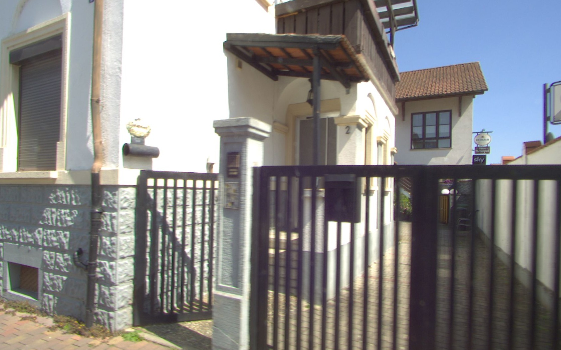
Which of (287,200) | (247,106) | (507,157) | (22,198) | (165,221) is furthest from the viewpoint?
(507,157)

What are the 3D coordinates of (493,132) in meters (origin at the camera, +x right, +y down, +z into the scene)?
(11.92, -2.27, 18.84)

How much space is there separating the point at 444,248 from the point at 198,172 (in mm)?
8054

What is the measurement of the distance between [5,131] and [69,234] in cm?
196

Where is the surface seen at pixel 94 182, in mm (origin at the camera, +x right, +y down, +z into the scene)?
(-1827, 74, 3145)

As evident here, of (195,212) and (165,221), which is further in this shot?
(195,212)

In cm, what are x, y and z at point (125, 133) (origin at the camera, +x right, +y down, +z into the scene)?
(-155, -40, 323)

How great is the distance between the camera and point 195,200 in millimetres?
4116

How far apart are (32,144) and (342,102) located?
4550mm

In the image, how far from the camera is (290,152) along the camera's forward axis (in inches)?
260

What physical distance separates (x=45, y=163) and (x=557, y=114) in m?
7.55

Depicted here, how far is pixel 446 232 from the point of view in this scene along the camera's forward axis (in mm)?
13289

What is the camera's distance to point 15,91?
428 centimetres

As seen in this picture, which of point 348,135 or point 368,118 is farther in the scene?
point 368,118

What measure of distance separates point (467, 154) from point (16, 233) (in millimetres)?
20823

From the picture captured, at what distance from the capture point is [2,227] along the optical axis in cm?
405

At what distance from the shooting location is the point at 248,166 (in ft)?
8.31

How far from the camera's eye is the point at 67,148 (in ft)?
11.7

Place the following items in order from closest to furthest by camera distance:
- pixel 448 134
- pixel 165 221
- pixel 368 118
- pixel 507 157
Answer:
pixel 165 221 → pixel 368 118 → pixel 507 157 → pixel 448 134

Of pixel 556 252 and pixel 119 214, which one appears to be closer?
pixel 119 214

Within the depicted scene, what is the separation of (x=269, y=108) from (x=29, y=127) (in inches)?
139

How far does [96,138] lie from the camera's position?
322 centimetres

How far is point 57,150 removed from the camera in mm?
3640
